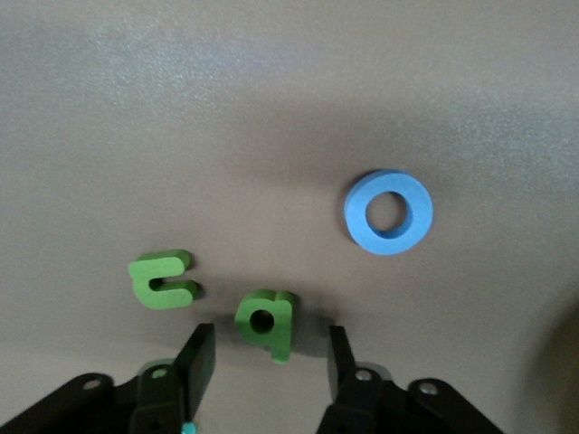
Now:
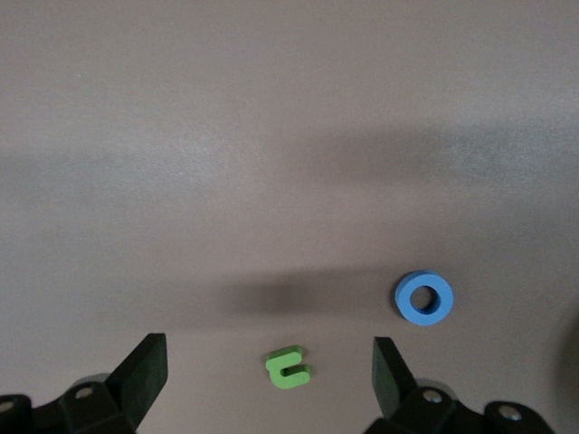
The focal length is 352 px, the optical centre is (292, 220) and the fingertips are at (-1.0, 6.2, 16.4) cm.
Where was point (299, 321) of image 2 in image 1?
[192, 214]
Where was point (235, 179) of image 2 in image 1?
out of view
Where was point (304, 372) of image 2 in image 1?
[185, 291]
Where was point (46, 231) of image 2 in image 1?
out of view
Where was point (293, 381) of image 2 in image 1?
[167, 300]
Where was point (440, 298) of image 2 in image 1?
[411, 216]
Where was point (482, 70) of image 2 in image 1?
out of view
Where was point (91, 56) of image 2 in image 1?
out of view
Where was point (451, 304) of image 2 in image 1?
[427, 226]
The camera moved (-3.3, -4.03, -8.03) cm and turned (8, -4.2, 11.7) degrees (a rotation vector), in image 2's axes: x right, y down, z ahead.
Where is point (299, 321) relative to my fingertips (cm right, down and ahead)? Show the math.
Same point in image 1: (192, 214)
Lens distortion: small
With the camera's turn undone = (192, 214) rotated by (-8, 4.2, -11.7) degrees = (224, 280)
Parallax in x = 224 − 299 = -75 px
Pixels from centre = 224 − 292 = -68 px
Depth = (focal length × move right − pixels from centre × move ahead) / parallax = (352 × (-3.3) − (-68) × (-8.03)) / (-75) = (-1161.6 − 546.04) / (-75) = -1707.64 / (-75) = 22.8 cm
Right of the camera = (x − centre x) × depth / focal length = (299 − 292) × 22.8 / 352 = 0.5 cm
Down from the camera = (y − centre y) × depth / focal length = (321 − 220) × 22.8 / 352 = 6.5 cm
From the fingertips = (right, down, depth) − fingertips = (0.5, 6.5, 22.8) − (-1.0, 6.2, 16.4) = (1.5, 0.3, 6.4) cm
Between the fingers? no
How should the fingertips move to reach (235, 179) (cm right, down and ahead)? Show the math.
Same point in image 1: out of view, so can't triangulate
Estimated depth ≈ 21.3 cm
Right of the camera = (x − centre x) × depth / focal length = (235 − 292) × 21.3 / 352 = -3.4 cm
Down from the camera = (y − centre y) × depth / focal length = (179 − 220) × 21.3 / 352 = -2.5 cm
From the fingertips = (right, down, depth) − fingertips = (-3.4, -2.5, 21.3) − (-1.0, 6.2, 16.4) = (-2.4, -8.7, 4.9) cm
Between the fingers? no
